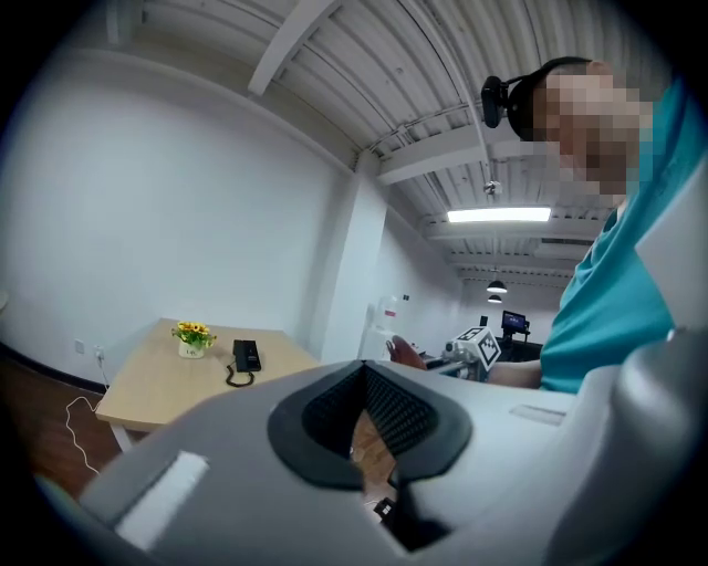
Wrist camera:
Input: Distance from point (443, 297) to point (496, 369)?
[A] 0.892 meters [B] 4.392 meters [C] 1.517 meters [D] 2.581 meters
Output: [B] 4.392 meters
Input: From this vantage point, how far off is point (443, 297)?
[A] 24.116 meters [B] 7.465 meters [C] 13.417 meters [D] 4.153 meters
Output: [D] 4.153 meters
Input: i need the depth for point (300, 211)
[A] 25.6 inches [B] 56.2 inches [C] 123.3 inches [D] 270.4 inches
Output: [B] 56.2 inches
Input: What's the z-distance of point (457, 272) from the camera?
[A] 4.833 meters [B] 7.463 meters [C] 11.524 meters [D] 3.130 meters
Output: [A] 4.833 meters
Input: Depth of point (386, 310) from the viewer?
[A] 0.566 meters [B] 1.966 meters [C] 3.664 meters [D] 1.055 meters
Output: [B] 1.966 meters
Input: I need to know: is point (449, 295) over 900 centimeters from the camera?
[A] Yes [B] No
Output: [B] No
